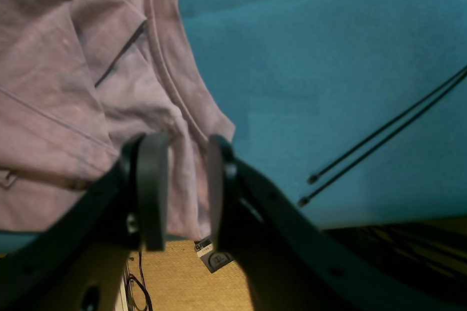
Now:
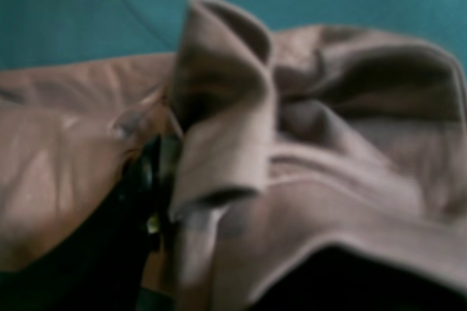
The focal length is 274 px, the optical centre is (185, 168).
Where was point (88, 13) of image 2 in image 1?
out of view
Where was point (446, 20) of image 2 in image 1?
out of view
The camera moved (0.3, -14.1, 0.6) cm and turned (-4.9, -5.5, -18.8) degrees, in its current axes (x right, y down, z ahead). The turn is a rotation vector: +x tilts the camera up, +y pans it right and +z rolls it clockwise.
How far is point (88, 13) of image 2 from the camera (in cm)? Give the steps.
In image 1: out of view, so can't triangulate
Estimated depth: about 22.3 cm
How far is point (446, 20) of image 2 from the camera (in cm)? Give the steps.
In image 1: out of view, so can't triangulate
Estimated depth: about 16.1 cm
